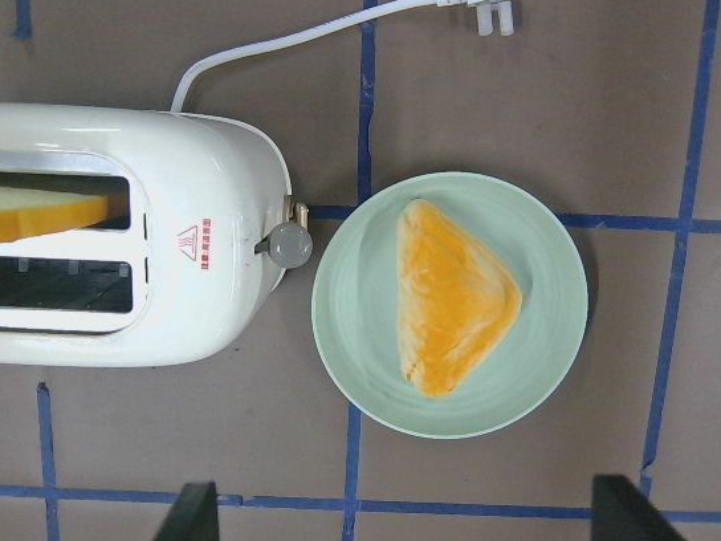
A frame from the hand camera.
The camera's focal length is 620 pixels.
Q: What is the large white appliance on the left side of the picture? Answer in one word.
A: Toaster
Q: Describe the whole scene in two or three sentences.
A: A white toaster with a yellow slice sticking out of one slot sits on the left, with its white power cord and plug running along the top. To its right is a pale green plate holding a triangular, golden-orange piece of food. They rest on a brown surface marked with a grid of blue tape, and dark gripper tips show at the bottom edge.
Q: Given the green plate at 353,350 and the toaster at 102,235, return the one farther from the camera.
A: the green plate
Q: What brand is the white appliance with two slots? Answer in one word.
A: Unknown
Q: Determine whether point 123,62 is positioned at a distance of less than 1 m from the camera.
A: yes
